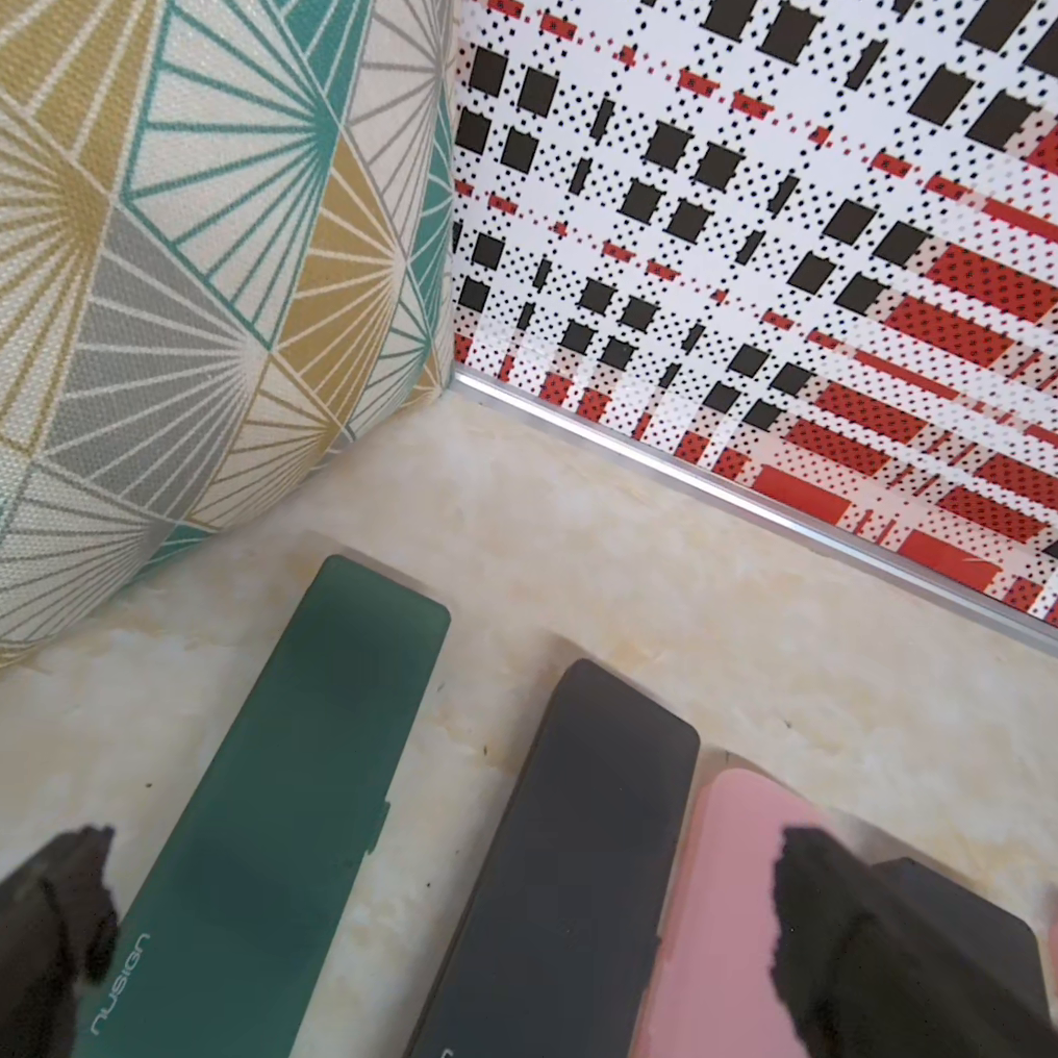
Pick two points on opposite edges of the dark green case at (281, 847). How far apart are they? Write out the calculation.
Physical size ≈ 6.7 cm
Opposite edges: (189, 802), (352, 883)
Size in the image = √((352 - 189)² + (883 - 802)²) = 182 px
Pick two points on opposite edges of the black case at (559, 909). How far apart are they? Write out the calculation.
Physical size ≈ 7.2 cm
Opposite edges: (479, 876), (656, 949)
Size in the image = √((656 - 479)² + (949 - 876)²) = 191 px
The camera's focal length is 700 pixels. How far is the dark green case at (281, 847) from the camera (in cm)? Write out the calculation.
Distance = focal length × physical size / size in the image = 700 × 6.7 / 182 = 25.8 cm
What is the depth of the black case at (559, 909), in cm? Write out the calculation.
Distance = focal length × physical size / size in the image = 700 × 7.2 / 191 = 26.4 cm
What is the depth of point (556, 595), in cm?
39.0
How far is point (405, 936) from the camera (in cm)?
27.4
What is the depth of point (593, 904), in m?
0.274
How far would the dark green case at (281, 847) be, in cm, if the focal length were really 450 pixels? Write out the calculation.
Distance = focal length × physical size / size in the image = 450 × 6.7 / 182 = 16.6 cm
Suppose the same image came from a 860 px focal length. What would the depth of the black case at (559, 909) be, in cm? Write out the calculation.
Distance = focal length × physical size / size in the image = 860 × 7.2 / 191 = 32.4 cm
